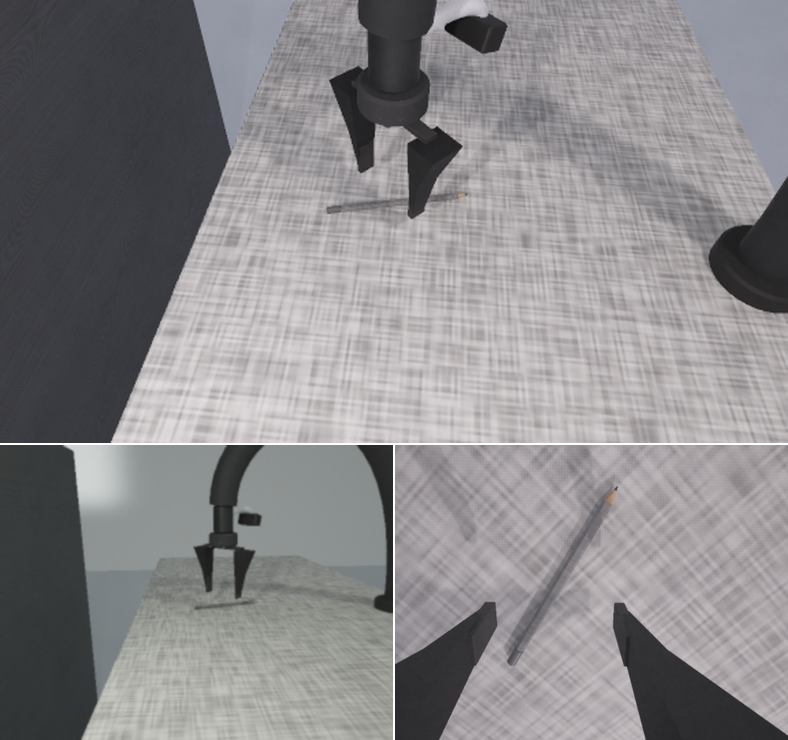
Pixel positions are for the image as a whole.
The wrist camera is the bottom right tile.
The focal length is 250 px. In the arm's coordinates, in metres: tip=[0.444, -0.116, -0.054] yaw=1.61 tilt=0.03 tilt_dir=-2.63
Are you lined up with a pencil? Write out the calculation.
Pencil: at (562, 576)
Going straight down, the gripper lands at: (558, 596)
Gap right in the picture ≈ 0.003 m
Gap up in the picture ≈ 0.017 m
Picture right, in the arm's axes = (cos(yaw), sin(yaw)) = (cos(1.61), sin(1.61)) = (-0.039, 0.999)
Picture up, in the arm's axes = (-sin(yaw), cos(yaw)) = (-0.999, -0.039)
Move = gap right · picture right + gap up · picture up = 0.003 · (-0.039, 0.999) + 0.017 · (-0.999, -0.039) = (-0.017, 0.002) m
Goal = tip + move = (0.444, -0.116) + (-0.017, 0.002) = (0.427, -0.114) m
Length of the move = √((-0.017)² + 0.002²) = 0.017 m
Lined up (within 0.02 m)? 0.017 < 0.02, so yes
